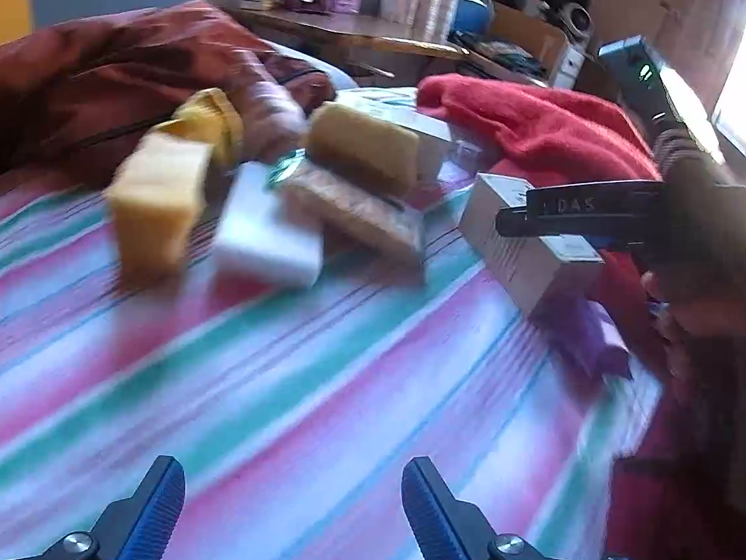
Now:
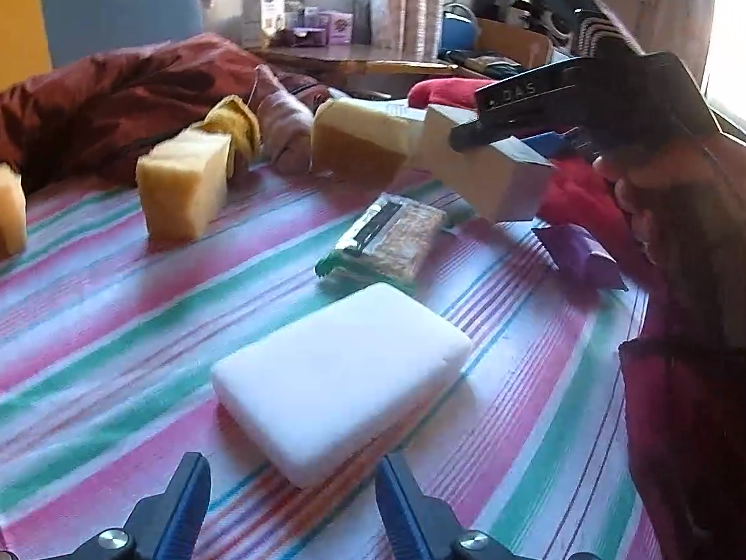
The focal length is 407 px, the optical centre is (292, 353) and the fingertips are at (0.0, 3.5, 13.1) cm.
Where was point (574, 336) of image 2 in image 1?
[568, 446]
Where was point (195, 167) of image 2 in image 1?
[176, 199]
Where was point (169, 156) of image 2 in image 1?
[146, 181]
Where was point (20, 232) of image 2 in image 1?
out of view
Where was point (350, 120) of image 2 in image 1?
[352, 135]
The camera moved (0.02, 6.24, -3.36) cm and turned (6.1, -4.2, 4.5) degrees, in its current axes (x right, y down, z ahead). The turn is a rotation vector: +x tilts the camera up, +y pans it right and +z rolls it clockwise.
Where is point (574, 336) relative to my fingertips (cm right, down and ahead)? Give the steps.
In image 1: (568, 446)
Lens distortion: too large to triangulate
Estimated depth ≈ 19.0 cm
Right of the camera ≈ 16.1 cm
Down from the camera ≈ -1.0 cm
Offset = (right, down, depth) − fingertips = (16.1, -1.0, 19.0) − (0.0, 3.5, 13.1) = (16.1, -4.5, 5.9) cm
Is that point where the fingertips would close? no
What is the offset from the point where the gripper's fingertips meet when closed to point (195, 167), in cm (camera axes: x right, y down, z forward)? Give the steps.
In image 1: (176, 199)
Lens distortion: too large to triangulate
Estimated depth ≈ 20.9 cm
Right of the camera ≈ -5.5 cm
Down from the camera ≈ -10.5 cm
Offset = (right, down, depth) − fingertips = (-5.5, -10.5, 20.9) − (0.0, 3.5, 13.1) = (-5.5, -14.0, 7.8) cm
Is that point where the fingertips would close? no
